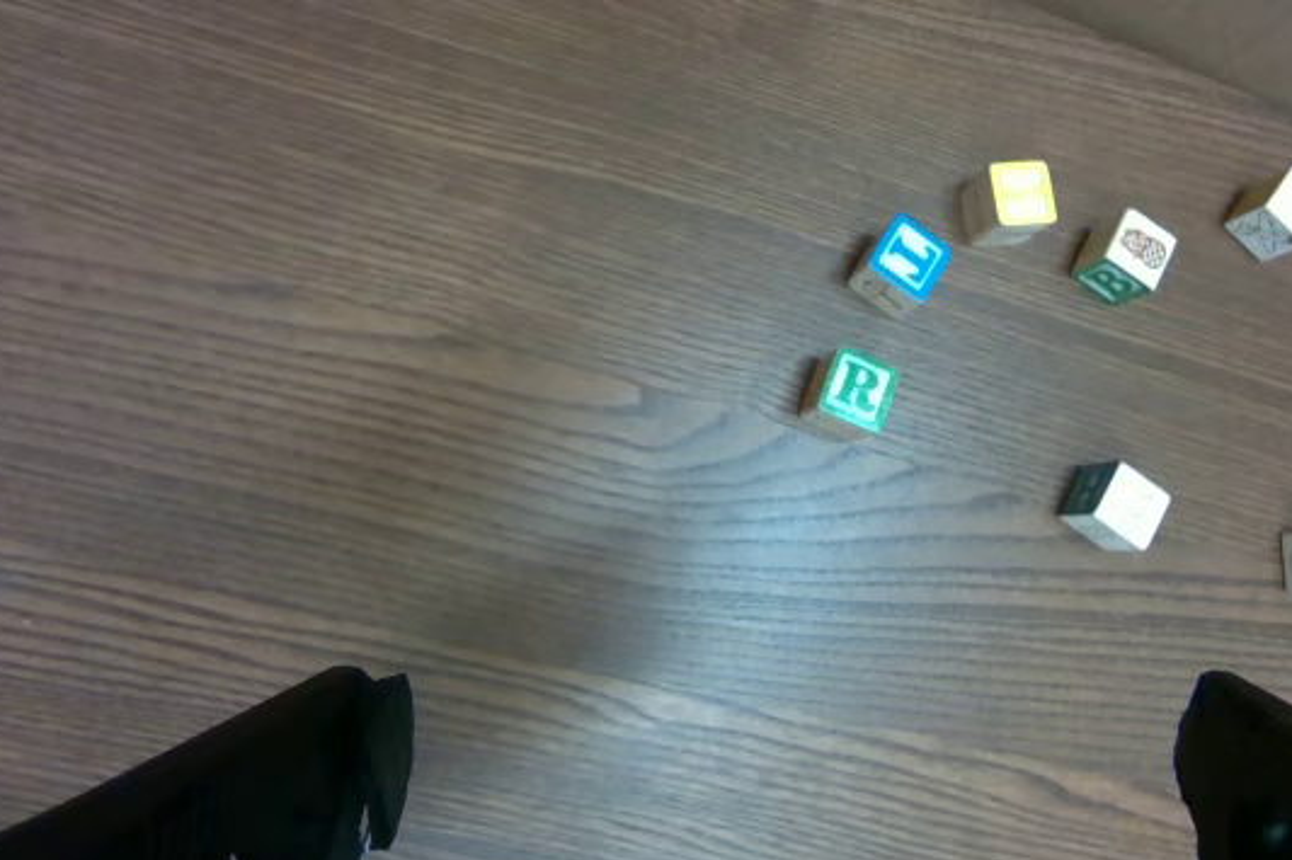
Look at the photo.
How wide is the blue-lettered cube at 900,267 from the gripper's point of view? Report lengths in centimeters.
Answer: 3
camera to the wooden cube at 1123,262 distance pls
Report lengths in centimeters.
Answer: 37
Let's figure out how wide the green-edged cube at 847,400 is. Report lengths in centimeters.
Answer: 4
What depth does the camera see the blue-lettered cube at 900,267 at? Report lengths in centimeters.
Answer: 34
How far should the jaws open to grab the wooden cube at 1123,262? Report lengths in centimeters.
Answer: 4
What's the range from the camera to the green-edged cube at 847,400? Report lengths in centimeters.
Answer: 33
